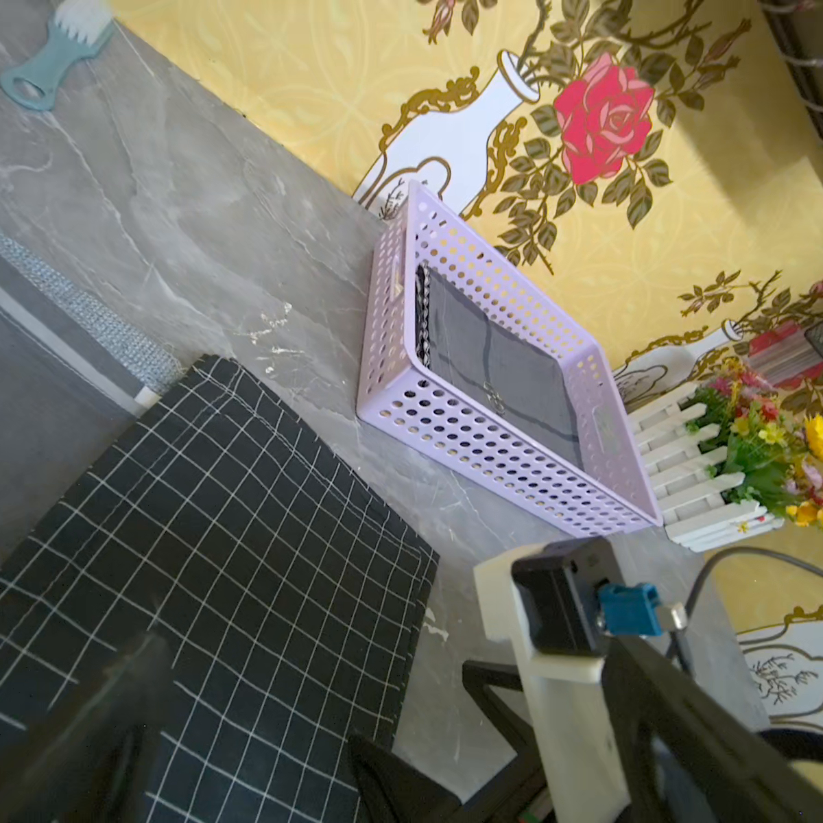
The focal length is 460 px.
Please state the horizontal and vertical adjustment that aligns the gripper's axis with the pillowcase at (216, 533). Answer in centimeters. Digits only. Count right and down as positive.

[-8.8, 8.4]

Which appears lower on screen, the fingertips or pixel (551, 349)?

the fingertips

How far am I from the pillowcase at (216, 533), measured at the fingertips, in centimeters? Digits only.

17.7

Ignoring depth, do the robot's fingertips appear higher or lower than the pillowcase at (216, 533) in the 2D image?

lower

